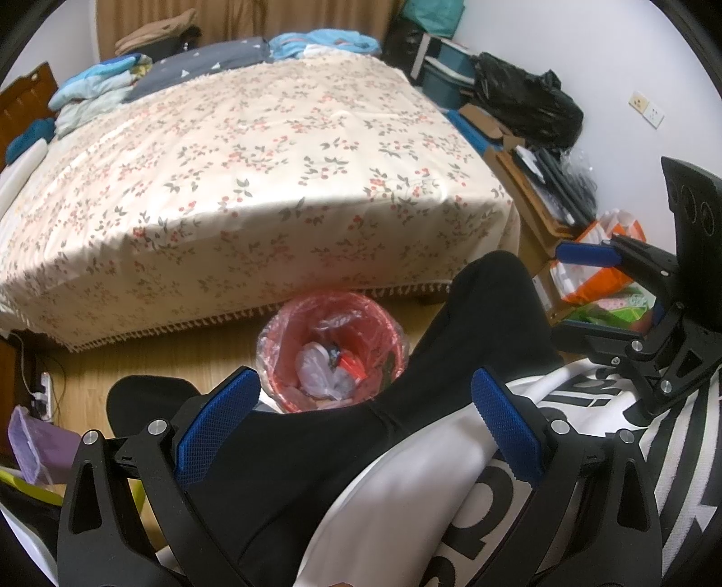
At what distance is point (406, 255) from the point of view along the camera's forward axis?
58.0cm

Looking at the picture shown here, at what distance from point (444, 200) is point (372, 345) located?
40.1cm

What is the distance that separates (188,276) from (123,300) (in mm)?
202

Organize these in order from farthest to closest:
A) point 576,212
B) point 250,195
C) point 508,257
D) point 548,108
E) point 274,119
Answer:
point 548,108 → point 576,212 → point 274,119 → point 508,257 → point 250,195

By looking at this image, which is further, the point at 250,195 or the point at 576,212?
the point at 576,212

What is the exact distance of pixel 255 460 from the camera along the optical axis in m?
0.220

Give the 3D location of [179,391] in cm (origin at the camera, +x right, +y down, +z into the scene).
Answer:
(-24.5, 13.3, 30.8)

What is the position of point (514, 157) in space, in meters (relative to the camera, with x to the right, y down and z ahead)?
(0.672, -0.589, 0.952)

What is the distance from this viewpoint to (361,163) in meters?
0.471

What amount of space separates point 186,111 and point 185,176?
0.383 metres

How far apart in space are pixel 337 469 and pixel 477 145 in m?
1.422

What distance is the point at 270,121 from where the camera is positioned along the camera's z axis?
20.72 inches

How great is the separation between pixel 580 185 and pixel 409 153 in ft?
2.647

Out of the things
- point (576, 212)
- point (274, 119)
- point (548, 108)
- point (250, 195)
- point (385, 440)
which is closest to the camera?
point (385, 440)

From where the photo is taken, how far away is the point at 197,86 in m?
0.677

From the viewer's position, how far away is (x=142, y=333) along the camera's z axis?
23.48 inches

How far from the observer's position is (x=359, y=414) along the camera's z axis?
0.275 metres

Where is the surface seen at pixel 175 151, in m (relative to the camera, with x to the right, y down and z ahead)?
(-0.398, -0.313, 0.449)

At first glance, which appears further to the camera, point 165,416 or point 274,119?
point 274,119

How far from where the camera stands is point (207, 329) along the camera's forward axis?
0.824m

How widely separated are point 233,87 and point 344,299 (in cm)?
77.3

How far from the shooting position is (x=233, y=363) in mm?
790

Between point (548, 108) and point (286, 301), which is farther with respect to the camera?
point (548, 108)
